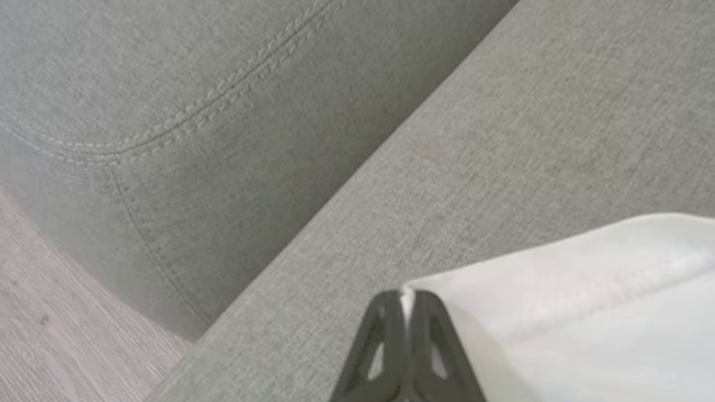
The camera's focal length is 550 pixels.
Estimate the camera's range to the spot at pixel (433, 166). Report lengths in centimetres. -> That's 18.6 centimetres.
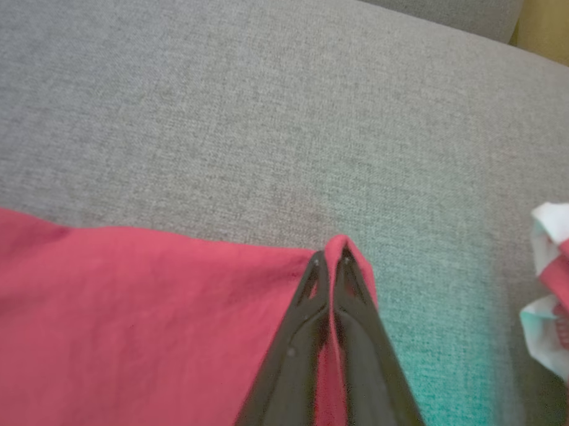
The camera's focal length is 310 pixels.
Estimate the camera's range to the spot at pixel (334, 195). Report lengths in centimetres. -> That's 11.3 centimetres.
